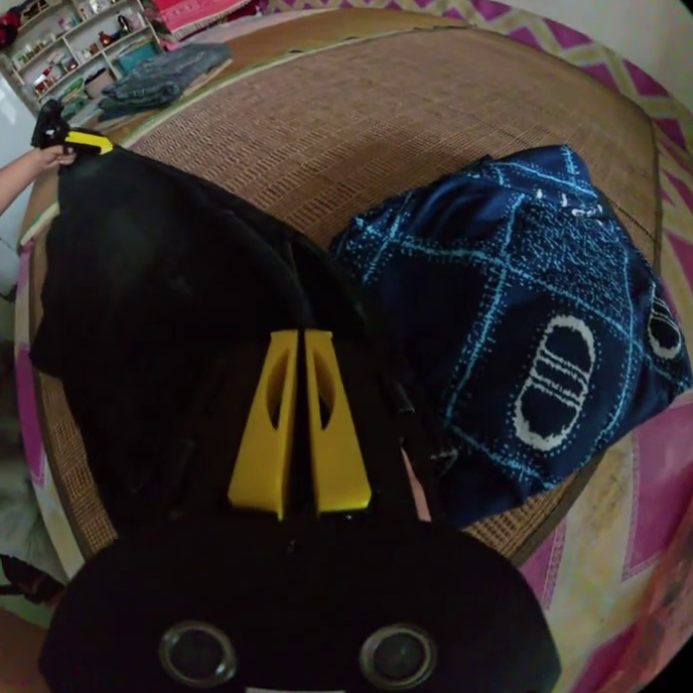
I need the actual distance from point (x=547, y=292) to point (x=410, y=142), not the on-screen one. I need it in millimetres. -> 346 millimeters.
I want to know how far point (x=355, y=116) is from point (x=401, y=97). I need it in millimetres. -> 140 millimeters.
Distance between point (x=400, y=88) and point (x=378, y=268) please
I need it in millimetres. -> 563 millimeters.
For this photo, is point (x=355, y=116) or point (x=500, y=191) closer to the camera? -> Point (x=500, y=191).
Give me the depth of point (x=547, y=292). I need it in millimetres. -> 190 millimeters.
